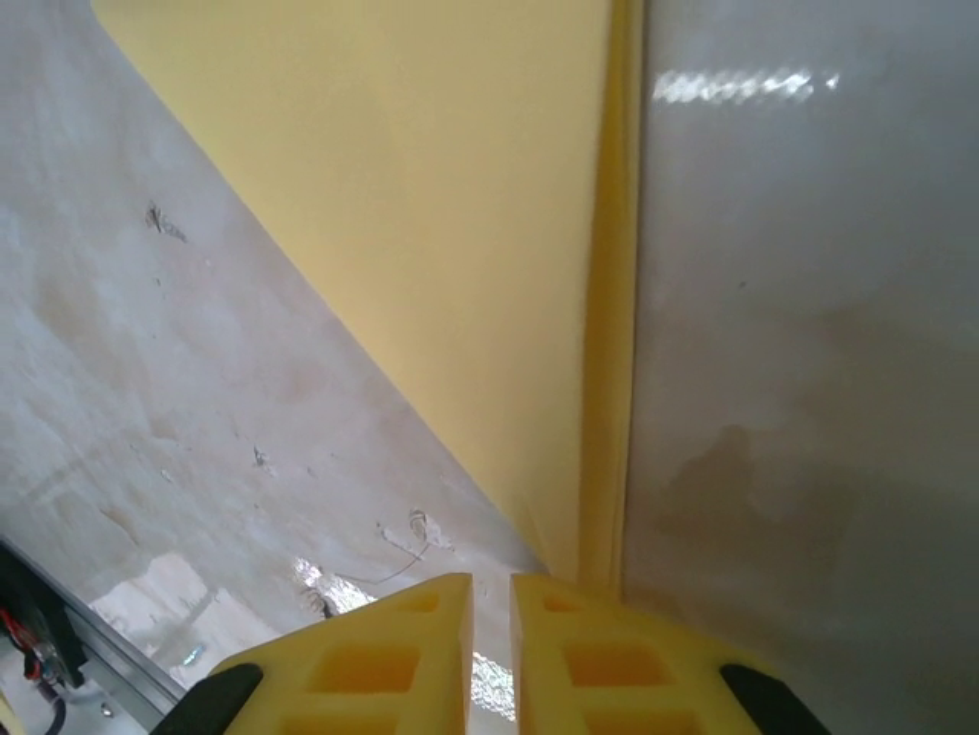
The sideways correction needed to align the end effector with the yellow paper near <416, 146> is 0.010 m to the left.
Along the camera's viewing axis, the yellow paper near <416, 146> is 0.078 m out.
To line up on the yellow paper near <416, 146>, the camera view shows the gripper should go up.
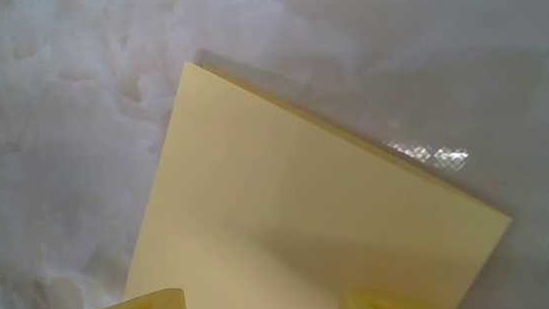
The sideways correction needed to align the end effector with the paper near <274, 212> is 0.004 m to the right.
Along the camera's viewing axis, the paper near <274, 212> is 0.116 m out.
